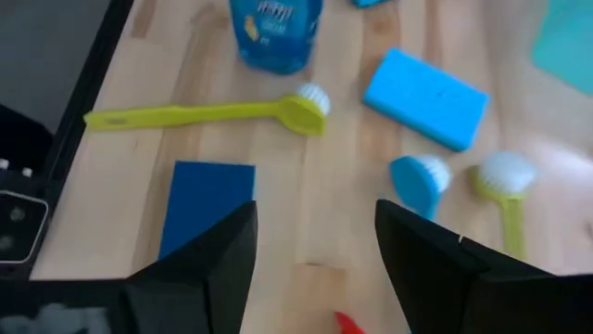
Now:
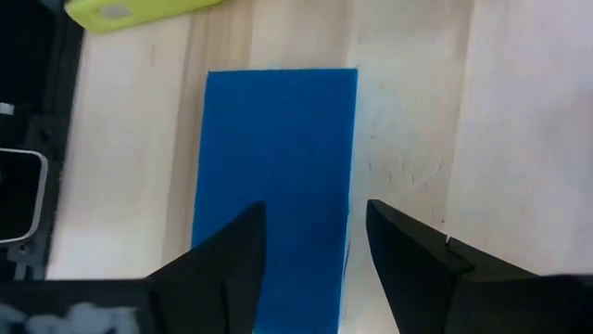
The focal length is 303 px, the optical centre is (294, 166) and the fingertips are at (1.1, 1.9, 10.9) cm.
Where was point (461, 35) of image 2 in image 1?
[302, 154]
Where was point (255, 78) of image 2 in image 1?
[203, 166]
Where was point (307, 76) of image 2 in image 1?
[230, 167]
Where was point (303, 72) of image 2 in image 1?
[228, 165]
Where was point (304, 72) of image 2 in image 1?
[229, 165]
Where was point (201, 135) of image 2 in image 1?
[169, 195]
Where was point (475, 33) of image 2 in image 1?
[308, 154]
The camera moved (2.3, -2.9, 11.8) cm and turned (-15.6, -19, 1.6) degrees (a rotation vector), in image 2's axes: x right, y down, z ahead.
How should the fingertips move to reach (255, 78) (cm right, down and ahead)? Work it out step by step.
Match in image 1: (203, 166)
Lens distortion: small
Corrected for the turn = (203, 166) rotated by (15.6, 19, -1.6) degrees = (304, 84)
Parallax in x = 304 − 255 = 49 px
Pixels from centre = 304 − 294 = 10 px
Depth = (focal length × move right − pixels from centre × move ahead) / parallax = (303 × 2.3 − 10 × 11.8) / 49 = (696.9 − 118) / 49 = 578.9 / 49 = 11.8 cm
Right of the camera = (x − centre x) × depth / focal length = (255 − 294) × 11.8 / 303 = -1.5 cm
Down from the camera = (y − centre y) × depth / focal length = (78 − 166) × 11.8 / 303 = -3.4 cm
From the fingertips = (right, down, depth) − fingertips = (-1.5, -3.4, 11.8) − (1.1, 1.9, 10.9) = (-2.6, -5.3, 0.9) cm
Is that point where the fingertips would close? no
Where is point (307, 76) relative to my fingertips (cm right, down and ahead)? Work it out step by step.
Match in image 1: (230, 167)
Lens distortion: small, but the parallax is too slight for a reliable depth
Depth by eye ≈ 11.8 cm
Right of the camera = (x − centre x) × depth / focal length = (307 − 294) × 11.8 / 303 = 0.5 cm
Down from the camera = (y − centre y) × depth / focal length = (76 − 166) × 11.8 / 303 = -3.5 cm
From the fingertips = (right, down, depth) − fingertips = (0.5, -3.5, 11.8) − (1.1, 1.9, 10.9) = (-0.6, -5.4, 0.9) cm
Is that point where the fingertips would close? no
